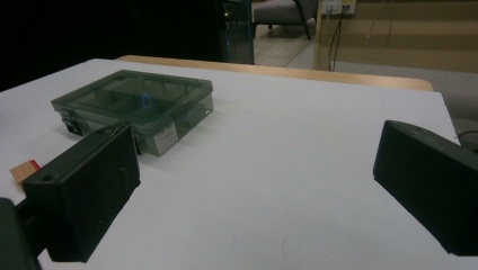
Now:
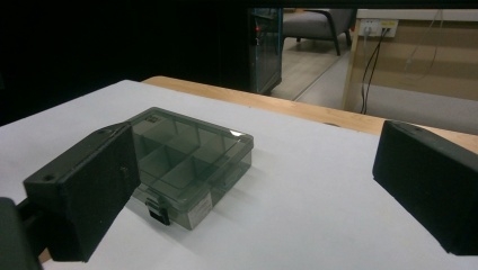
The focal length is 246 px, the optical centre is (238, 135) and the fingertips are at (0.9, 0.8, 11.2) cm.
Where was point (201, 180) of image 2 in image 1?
[163, 111]
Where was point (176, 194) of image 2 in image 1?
[142, 120]
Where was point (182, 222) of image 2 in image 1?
[151, 150]
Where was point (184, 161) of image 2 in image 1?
[149, 103]
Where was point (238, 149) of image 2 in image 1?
[198, 92]
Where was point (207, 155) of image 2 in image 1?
[170, 97]
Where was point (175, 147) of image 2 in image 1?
[141, 95]
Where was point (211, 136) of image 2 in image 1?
[175, 86]
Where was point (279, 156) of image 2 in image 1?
[238, 102]
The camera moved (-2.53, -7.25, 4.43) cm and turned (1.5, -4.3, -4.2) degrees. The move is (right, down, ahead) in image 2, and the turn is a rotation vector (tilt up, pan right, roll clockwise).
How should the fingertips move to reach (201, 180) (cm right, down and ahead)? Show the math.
In image 1: (163, 111)
Lens distortion: small
Without the rotation = (163, 111) rotated by (-1.5, 4.3, 4.2) degrees = (185, 113)
Disparity in y = 113 - 180 = -67 px
Pixels from centre = 113 - 135 = -22 px
Depth = (focal length * move down - pixels from centre * move ahead) / disparity = (246 * (-7.25) - (-22) * 4.43) / (-67) = (-1783.5 - (-97.46)) / (-67) = -1686.04 / (-67) = 25.2 cm
Right of the camera = (x - centre x) * depth / focal length = (201 - 238) * 25.2 / 246 = -3.8 cm
Down from the camera = (y - centre y) * depth / focal length = (180 - 135) * 25.2 / 246 = 4.6 cm
From the fingertips = (right, down, depth) - fingertips = (-3.8, 4.6, 25.2) - (0.9, 0.8, 11.2) = (-4.7, 3.8, 14.0) cm
Is that point where the fingertips would close? no
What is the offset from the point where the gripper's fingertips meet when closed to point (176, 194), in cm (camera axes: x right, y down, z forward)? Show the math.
In image 1: (142, 120)
Lens distortion: small
Without the rotation = (142, 120) rotated by (-1.5, 4.3, 4.2) degrees = (164, 121)
Disparity in y = 121 - 194 = -73 px
Pixels from centre = 121 - 135 = -14 px
Depth = (focal length * move down - pixels from centre * move ahead) / disparity = (246 * (-7.25) - (-14) * 4.43) / (-73) = (-1783.5 - (-62.02)) / (-73) = -1721.48 / (-73) = 23.6 cm
Right of the camera = (x - centre x) * depth / focal length = (176 - 238) * 23.6 / 246 = -5.9 cm
Down from the camera = (y - centre y) * depth / focal length = (194 - 135) * 23.6 / 246 = 5.7 cm
From the fingertips = (right, down, depth) - fingertips = (-5.9, 5.7, 23.6) - (0.9, 0.8, 11.2) = (-6.8, 4.9, 12.4) cm
Is that point where the fingertips would close? no
